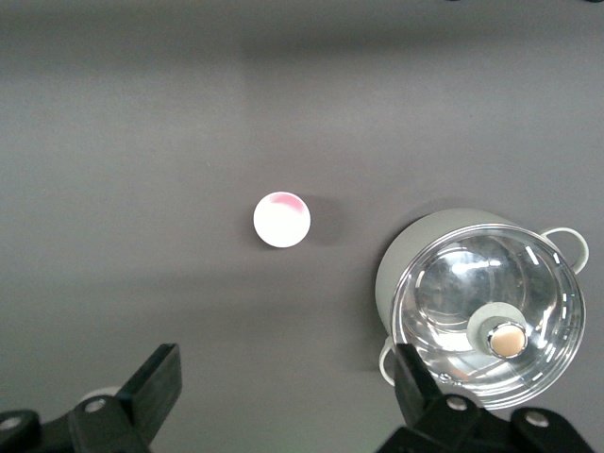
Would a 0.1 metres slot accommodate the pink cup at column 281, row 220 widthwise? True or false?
true
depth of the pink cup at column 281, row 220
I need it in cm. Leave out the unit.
53.0
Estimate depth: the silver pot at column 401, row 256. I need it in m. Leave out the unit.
0.497
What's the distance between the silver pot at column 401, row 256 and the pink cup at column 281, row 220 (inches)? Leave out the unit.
6.9
